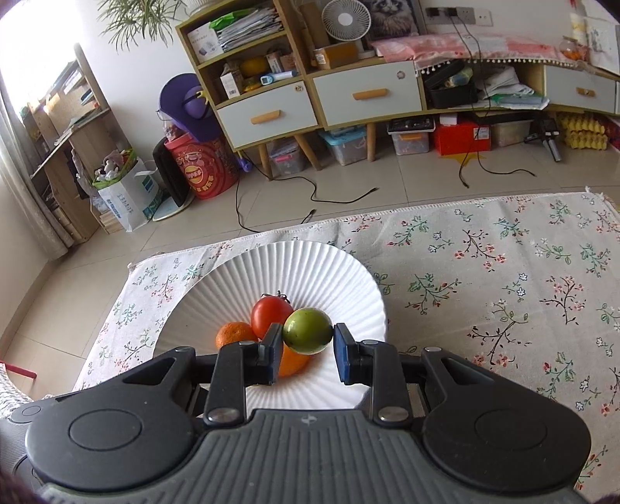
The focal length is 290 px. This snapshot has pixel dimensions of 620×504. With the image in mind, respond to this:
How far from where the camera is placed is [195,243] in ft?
3.56

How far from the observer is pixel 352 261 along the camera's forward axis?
23.7 cm

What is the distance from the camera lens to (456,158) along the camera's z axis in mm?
939

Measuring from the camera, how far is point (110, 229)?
1.52 metres

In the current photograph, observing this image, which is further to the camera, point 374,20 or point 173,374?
point 374,20

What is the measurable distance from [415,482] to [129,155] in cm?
170.1

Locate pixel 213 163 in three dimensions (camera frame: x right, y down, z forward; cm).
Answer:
(-43.0, -45.8, 122.3)

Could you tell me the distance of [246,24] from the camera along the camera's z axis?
0.71m

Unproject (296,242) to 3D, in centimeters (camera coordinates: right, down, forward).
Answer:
(-1.0, -2.0, 28.0)

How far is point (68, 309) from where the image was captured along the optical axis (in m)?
1.12

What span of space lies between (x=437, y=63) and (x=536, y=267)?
0.88 metres

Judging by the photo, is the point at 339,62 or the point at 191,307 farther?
the point at 339,62

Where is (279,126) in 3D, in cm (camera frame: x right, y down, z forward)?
(-10.3, -51.6, 99.9)

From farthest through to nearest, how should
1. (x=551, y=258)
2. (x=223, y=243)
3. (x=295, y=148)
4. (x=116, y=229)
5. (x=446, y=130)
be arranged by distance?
(x=116, y=229)
(x=295, y=148)
(x=446, y=130)
(x=223, y=243)
(x=551, y=258)

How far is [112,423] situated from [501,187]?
102.8 centimetres

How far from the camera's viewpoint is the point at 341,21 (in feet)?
2.51

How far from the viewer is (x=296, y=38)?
77.1 cm

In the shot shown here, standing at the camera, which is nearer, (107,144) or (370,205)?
(370,205)

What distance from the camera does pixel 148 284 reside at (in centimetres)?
39.8

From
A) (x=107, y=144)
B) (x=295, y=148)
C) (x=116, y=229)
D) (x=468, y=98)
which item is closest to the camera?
(x=468, y=98)

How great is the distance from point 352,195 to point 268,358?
926mm

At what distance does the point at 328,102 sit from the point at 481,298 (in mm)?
917

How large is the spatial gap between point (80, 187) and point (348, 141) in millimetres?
1536
